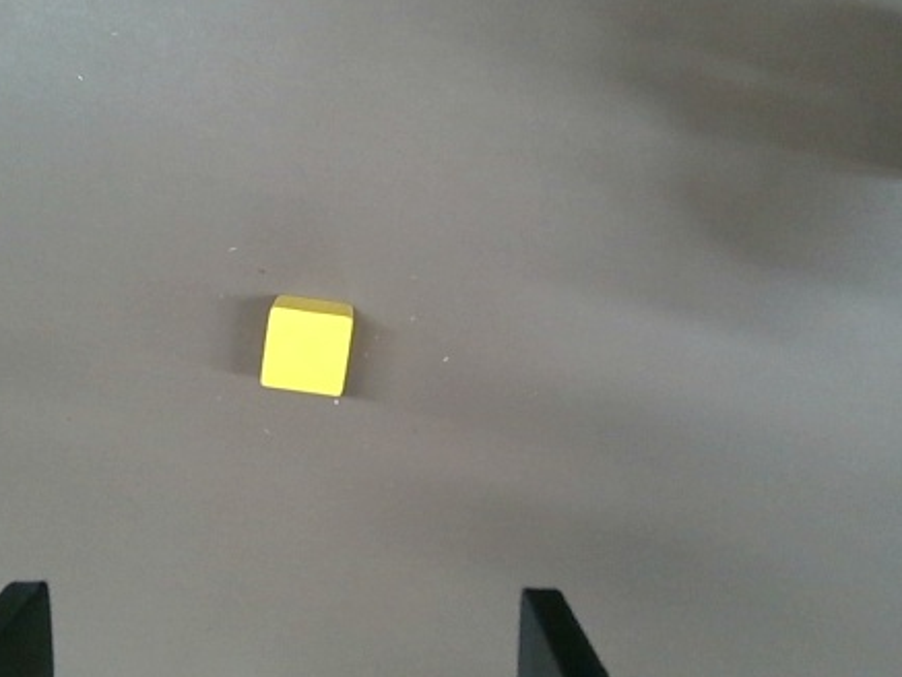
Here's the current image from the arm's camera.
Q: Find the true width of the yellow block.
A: 1.9 inches
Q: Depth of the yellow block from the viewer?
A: 19.2 inches
